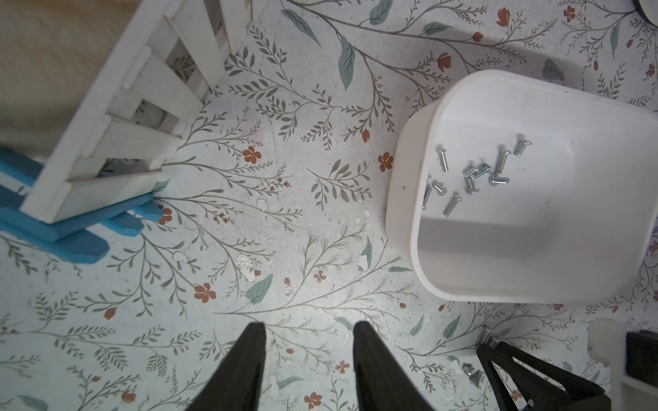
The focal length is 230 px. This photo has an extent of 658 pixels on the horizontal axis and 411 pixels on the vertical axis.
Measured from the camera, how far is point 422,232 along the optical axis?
0.239 meters

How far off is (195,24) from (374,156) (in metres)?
0.164

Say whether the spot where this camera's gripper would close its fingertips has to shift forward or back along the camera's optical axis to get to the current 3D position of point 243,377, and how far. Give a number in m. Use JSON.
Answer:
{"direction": "back", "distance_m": 0.028}

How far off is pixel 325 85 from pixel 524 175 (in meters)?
0.234

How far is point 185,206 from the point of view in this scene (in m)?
0.198

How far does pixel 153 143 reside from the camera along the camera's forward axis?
143 mm

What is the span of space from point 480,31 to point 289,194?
237 millimetres

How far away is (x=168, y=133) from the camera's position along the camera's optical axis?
0.162 metres

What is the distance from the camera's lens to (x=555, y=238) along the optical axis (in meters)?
0.265

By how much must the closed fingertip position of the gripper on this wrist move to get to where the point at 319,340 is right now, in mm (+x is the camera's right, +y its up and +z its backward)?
(6, -81, -144)

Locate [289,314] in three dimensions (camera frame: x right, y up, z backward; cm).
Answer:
(-2.4, -10.2, -22.9)

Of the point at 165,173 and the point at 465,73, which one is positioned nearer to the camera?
the point at 165,173

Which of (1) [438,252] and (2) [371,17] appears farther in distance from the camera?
(1) [438,252]

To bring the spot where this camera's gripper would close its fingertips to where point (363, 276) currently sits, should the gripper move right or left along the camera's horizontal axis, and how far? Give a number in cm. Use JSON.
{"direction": "right", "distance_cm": 5.0}

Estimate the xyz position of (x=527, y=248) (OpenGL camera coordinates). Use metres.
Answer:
(0.242, -0.047, -0.261)

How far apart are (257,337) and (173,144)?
6.13 inches

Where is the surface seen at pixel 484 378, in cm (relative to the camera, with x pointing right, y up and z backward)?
(21.2, -20.2, -28.6)

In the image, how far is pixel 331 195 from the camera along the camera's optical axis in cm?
22.0

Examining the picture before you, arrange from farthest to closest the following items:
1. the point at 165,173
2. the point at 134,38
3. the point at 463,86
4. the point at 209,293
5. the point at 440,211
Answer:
1. the point at 440,211
2. the point at 209,293
3. the point at 165,173
4. the point at 463,86
5. the point at 134,38

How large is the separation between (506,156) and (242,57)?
0.882 feet

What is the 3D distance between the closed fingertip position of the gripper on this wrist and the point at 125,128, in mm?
123

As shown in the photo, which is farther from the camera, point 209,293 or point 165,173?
point 209,293

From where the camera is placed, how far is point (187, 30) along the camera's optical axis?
0.109 m

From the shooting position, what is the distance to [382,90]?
0.215 m

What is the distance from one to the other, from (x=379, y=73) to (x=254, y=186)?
15.0cm

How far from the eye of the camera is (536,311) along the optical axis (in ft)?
0.931

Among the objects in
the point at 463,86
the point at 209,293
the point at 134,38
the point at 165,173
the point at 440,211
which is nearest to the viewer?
the point at 134,38
